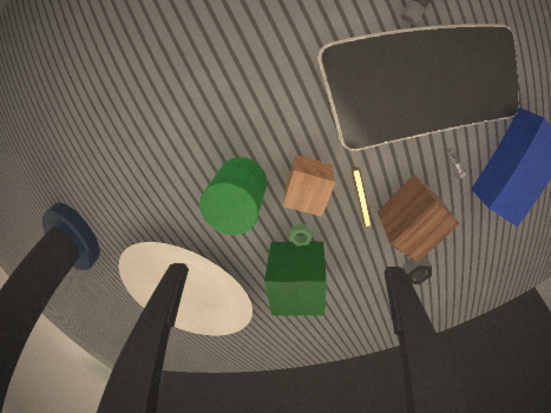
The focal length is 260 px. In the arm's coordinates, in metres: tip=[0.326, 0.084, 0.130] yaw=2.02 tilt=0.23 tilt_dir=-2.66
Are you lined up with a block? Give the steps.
Block: pixel (309, 185)
Where the gripper would land: (291, 189)
Error right in the image ≈ 0.013 m
Error up in the image ≈ 0.017 m
Image right, in the arm's axes = (cos(yaw), sin(yaw)) = (cos(2.02), sin(2.02)) = (-0.434, 0.901)
Image up, in the arm's axes = (-sin(yaw), cos(yaw)) = (-0.901, -0.434)
Move = error right · image right + error up · image up = 0.013 · (-0.434, 0.901) + 0.017 · (-0.901, -0.434) = (-0.021, 0.004) m
New position = tip + move = (0.326, 0.084) + (-0.021, 0.004) = (0.305, 0.088) m
Length of the move = √((-0.021)² + 0.004²) = 0.021 m
Lined up (within 0.02 m)? 0.021 ≥ 0.02, so no
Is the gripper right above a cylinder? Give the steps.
Cylinder: pixel (234, 196)
Where the gripper would land: (291, 189)
Error right in the image ≈ -0.032 m
Error up in the image ≈ 0.017 m (measured in the arm's xy plane; from this camera angle, the point appears below the landing spot)
Image right, in the arm's axes = (cos(yaw), sin(yaw)) = (cos(2.02), sin(2.02)) = (-0.434, 0.901)
Image up, in the arm's axes = (-sin(yaw), cos(yaw)) = (-0.901, -0.434)
Move = error right · image right + error up · image up = -0.032 · (-0.434, 0.901) + 0.017 · (-0.901, -0.434) = (-0.001, -0.036) m
New position = tip + move = (0.326, 0.084) + (-0.001, -0.036) = (0.325, 0.048) m
Length of the move = √((-0.001)² + (-0.036)²) = 0.036 m
Lined up (within 0.02 m)? 0.036 ≥ 0.02, so no
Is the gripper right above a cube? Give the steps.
Cube: pixel (296, 279)
Where the gripper would land: (291, 189)
Error right in the image ≈ 0.004 m
Error up in the image ≈ -0.051 m
Image right, in the arm's axes = (cos(yaw), sin(yaw)) = (cos(2.02), sin(2.02)) = (-0.434, 0.901)
Image up, in the arm's axes = (-sin(yaw), cos(yaw)) = (-0.901, -0.434)
Move = error right · image right + error up · image up = 0.004 · (-0.434, 0.901) + (-0.051) · (-0.901, -0.434) = (0.044, 0.026) m
New position = tip + move = (0.326, 0.084) + (0.044, 0.026) = (0.370, 0.110) m
Length of the move = √(0.044² + 0.026²) = 0.051 m
Lined up (within 0.02 m)? 0.051 ≥ 0.02, so no
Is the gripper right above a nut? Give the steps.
Nut: pixel (301, 238)
Where the gripper would land: (291, 189)
Error right in the image ≈ 0.007 m
Error up in the image ≈ -0.045 m
Image right, in the arm's axes = (cos(yaw), sin(yaw)) = (cos(2.02), sin(2.02)) = (-0.434, 0.901)
Image up, in the arm's axes = (-sin(yaw), cos(yaw)) = (-0.901, -0.434)
Move = error right · image right + error up · image up = 0.007 · (-0.434, 0.901) + (-0.045) · (-0.901, -0.434) = (0.038, 0.026) m
New position = tip + move = (0.326, 0.084) + (0.038, 0.026) = (0.364, 0.110) m
Length of the move = √(0.038² + 0.026²) = 0.046 m
Lined up (within 0.02 m)? 0.046 ≥ 0.02, so no
